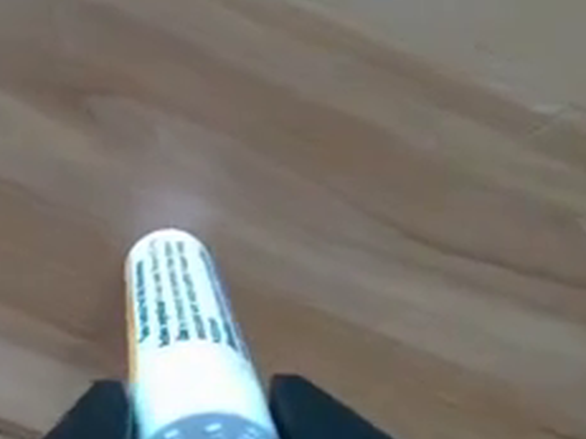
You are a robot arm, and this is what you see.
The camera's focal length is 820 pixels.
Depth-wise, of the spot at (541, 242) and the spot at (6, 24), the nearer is the spot at (6, 24).
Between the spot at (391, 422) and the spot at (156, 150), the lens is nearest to the spot at (156, 150).
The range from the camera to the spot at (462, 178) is 0.171 m.
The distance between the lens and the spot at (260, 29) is 0.156 m.
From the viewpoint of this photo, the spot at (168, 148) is 0.159 m away.
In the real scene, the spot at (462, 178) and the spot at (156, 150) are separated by 0.060 m, point to point.
